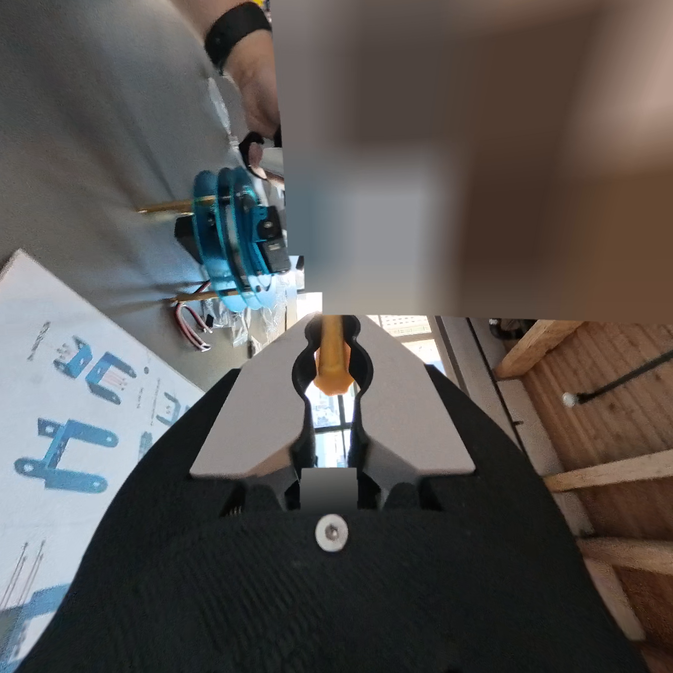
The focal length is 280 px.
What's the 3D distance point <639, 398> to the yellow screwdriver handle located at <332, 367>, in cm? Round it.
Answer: about 306 centimeters
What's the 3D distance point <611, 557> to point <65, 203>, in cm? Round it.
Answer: about 355 centimeters
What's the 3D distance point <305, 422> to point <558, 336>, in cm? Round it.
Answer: about 342 centimeters
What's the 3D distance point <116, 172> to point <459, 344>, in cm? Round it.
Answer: about 417 centimeters
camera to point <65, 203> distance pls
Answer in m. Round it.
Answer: about 0.15 meters
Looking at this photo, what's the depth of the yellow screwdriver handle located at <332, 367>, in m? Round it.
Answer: about 0.12 meters
